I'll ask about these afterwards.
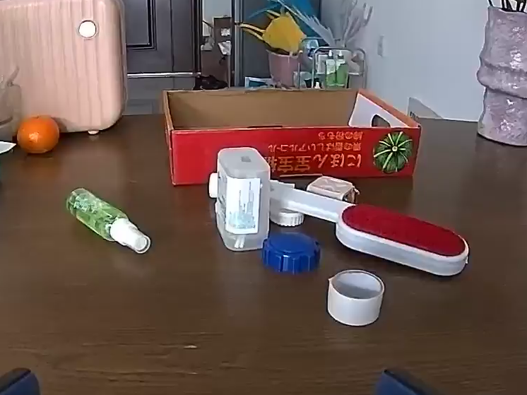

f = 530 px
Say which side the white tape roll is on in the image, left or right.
right
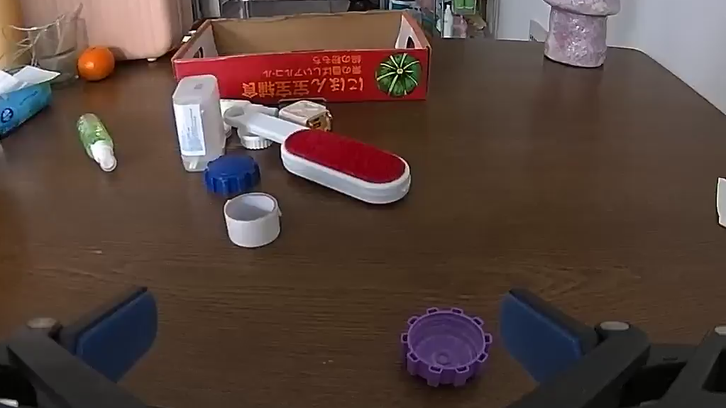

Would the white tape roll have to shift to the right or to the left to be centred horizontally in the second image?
right
